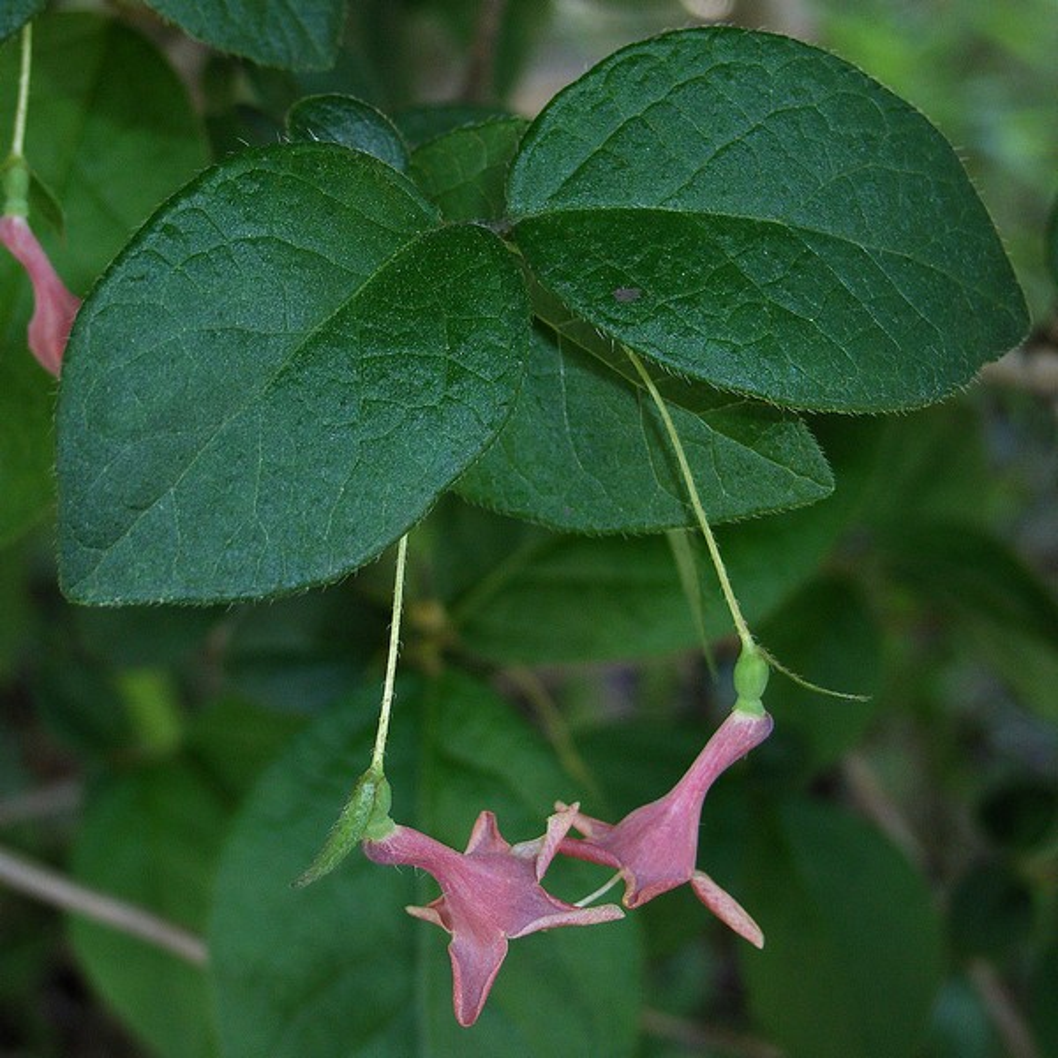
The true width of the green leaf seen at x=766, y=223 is 0.027 m.
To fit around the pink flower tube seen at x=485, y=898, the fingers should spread 0.018 m.
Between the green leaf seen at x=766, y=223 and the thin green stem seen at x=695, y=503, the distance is 0.022 m.
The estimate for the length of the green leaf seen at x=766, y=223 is 0.041 m.
